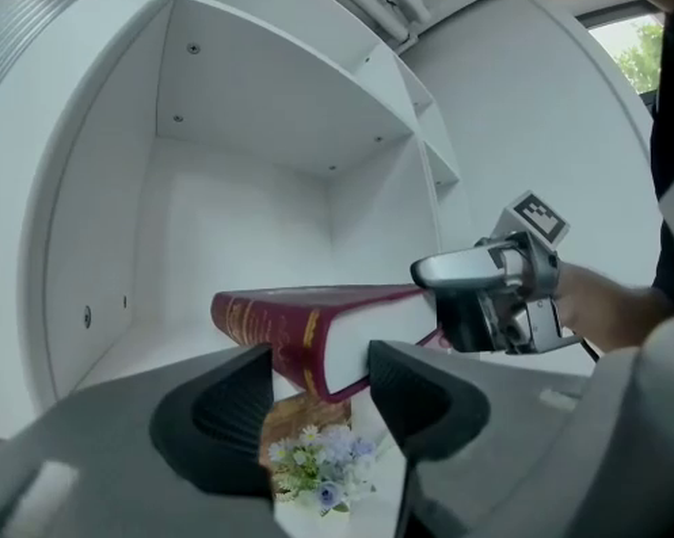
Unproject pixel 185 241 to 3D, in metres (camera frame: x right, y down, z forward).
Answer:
(-0.230, -0.036, 0.261)

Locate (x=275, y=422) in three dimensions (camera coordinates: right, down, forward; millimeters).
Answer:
(-131, 355, 409)

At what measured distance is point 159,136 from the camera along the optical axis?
21.8 cm

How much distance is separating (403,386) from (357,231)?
1.210 ft

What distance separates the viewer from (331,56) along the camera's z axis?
1.157 ft

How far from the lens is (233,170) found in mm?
314

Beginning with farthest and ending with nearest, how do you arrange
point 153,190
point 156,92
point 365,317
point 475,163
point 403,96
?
1. point 475,163
2. point 403,96
3. point 153,190
4. point 156,92
5. point 365,317

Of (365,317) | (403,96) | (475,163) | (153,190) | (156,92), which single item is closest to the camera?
(365,317)

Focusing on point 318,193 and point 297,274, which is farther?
point 318,193

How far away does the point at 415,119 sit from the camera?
32.3 centimetres

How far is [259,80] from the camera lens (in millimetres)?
175

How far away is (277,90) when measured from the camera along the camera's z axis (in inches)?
7.68

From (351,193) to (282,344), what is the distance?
1.274 ft

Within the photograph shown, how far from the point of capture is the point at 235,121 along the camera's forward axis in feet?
0.776

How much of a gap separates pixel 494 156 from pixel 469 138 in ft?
0.454

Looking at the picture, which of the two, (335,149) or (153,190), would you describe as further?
(335,149)

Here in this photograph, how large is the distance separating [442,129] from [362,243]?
48.1 cm

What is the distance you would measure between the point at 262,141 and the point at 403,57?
1.312 meters

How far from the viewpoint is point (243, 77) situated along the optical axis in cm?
16.6

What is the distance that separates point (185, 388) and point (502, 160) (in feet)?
3.393

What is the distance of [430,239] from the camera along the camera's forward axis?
0.312m

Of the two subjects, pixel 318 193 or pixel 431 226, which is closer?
pixel 431 226

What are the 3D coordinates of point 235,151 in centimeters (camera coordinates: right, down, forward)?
(-18.7, -21.5, 31.0)
